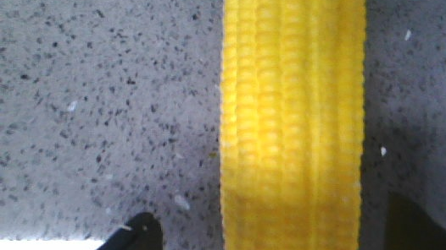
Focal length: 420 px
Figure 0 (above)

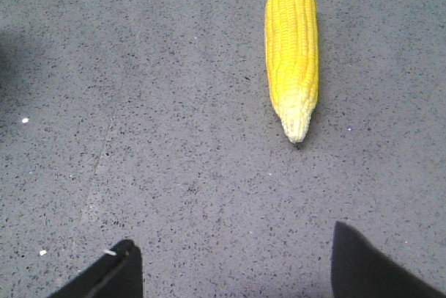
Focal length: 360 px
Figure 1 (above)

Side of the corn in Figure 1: right.
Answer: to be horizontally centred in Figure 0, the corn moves left.
